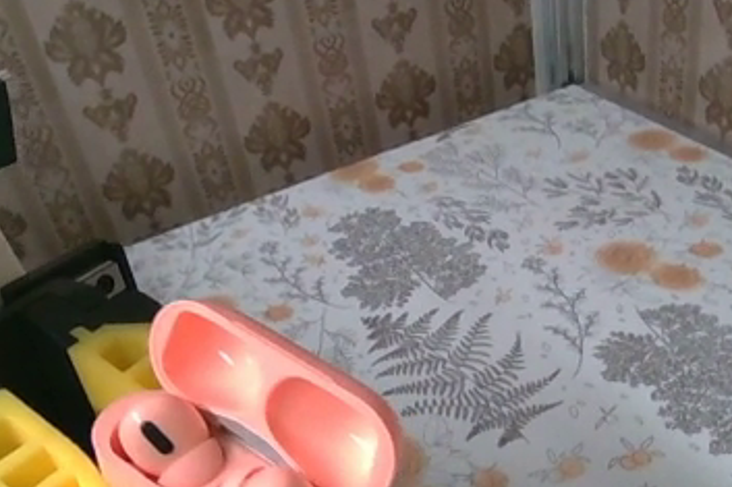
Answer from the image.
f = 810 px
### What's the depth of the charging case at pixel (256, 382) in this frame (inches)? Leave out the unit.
6.2

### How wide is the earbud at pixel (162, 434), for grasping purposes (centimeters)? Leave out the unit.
2.1

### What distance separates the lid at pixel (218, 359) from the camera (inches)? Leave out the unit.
6.4

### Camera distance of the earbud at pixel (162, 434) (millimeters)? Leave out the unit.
152

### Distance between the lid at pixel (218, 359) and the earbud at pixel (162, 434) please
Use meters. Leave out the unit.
0.019

